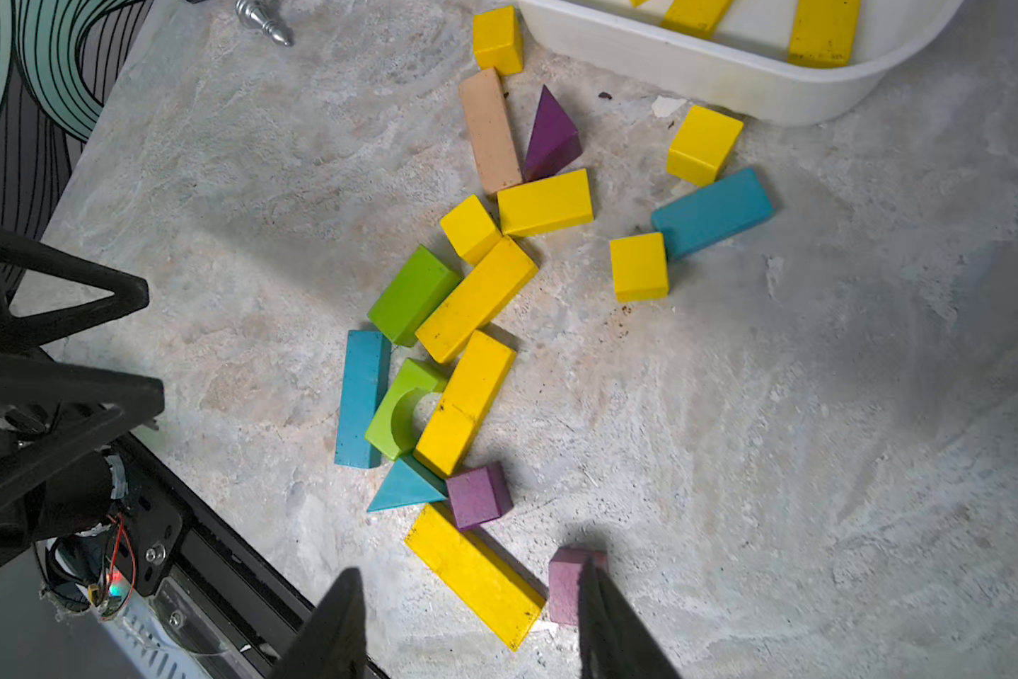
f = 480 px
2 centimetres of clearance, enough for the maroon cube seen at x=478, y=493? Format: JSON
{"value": false}
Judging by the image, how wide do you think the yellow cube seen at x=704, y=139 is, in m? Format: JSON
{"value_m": 0.031}
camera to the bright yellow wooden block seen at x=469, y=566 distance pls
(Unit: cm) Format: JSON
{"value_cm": 29.2}
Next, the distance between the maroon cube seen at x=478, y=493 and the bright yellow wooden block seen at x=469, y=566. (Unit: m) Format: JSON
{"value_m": 0.045}
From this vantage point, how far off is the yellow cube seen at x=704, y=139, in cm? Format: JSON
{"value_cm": 27.7}
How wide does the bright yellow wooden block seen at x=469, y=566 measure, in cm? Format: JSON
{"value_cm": 3.3}
